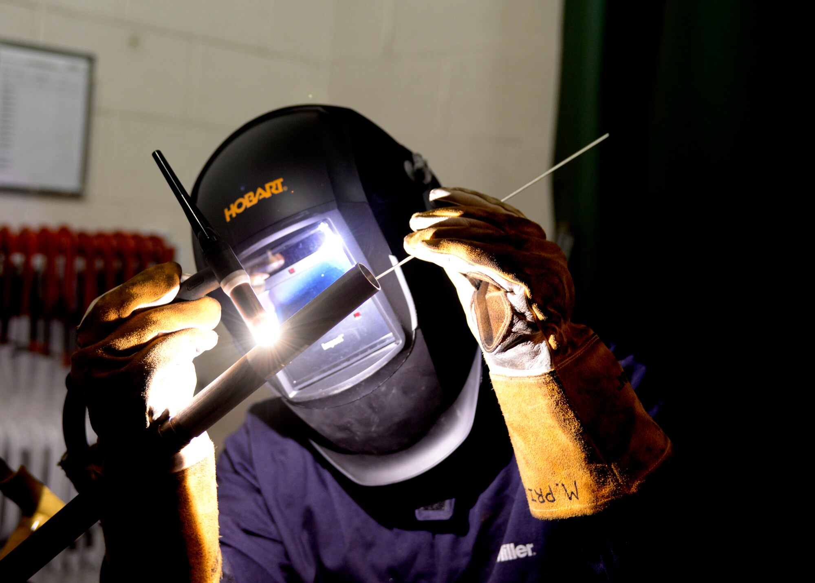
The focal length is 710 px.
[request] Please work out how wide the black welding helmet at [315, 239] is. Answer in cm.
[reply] 19.4 centimeters.
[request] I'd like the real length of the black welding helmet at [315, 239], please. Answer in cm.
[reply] 35.9 centimeters.
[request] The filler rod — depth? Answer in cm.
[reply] 50.6 centimeters.
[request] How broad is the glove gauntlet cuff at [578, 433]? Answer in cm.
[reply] 11.4 centimeters.
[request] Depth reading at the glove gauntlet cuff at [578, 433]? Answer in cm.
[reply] 55.3 centimeters.
